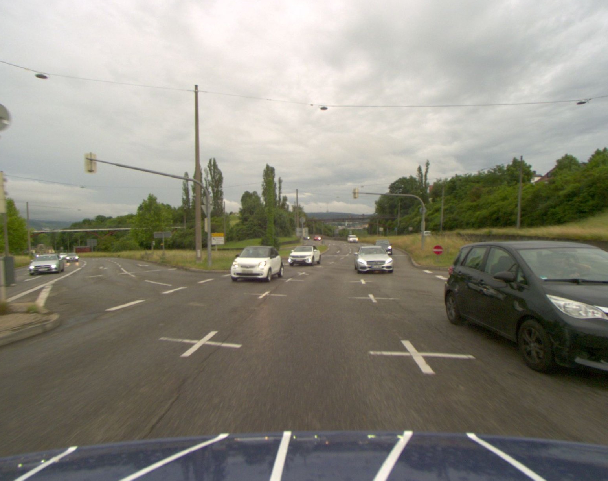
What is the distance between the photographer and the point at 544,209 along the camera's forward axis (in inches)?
1940

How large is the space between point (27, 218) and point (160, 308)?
74432 mm

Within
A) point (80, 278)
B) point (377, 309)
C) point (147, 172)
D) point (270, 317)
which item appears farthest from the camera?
point (80, 278)

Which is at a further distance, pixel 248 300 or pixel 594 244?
pixel 594 244

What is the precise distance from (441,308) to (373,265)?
11680 mm

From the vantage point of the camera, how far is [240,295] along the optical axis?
464 inches

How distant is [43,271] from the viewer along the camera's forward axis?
23975 millimetres

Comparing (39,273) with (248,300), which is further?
(39,273)

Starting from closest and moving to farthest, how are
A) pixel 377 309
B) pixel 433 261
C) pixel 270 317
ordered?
pixel 270 317 < pixel 377 309 < pixel 433 261

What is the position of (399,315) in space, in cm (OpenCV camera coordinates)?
(223, 179, 856)

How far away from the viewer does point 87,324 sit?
766 cm

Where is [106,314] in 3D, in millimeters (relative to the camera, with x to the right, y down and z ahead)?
(-5118, 1898, 8886)

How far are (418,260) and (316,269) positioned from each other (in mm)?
7998

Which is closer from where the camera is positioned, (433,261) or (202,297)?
(202,297)

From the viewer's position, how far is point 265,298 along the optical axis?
36.3 feet

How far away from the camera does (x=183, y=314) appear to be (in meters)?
8.65

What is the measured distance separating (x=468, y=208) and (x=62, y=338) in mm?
83000

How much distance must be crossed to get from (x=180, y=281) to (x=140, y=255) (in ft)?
131

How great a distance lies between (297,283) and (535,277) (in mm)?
10100

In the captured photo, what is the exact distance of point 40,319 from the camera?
7482mm

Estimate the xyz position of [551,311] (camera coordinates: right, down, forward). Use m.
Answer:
(3.02, 0.89, 4.53)

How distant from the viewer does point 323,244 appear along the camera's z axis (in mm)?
64616

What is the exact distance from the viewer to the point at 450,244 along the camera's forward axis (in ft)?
92.1
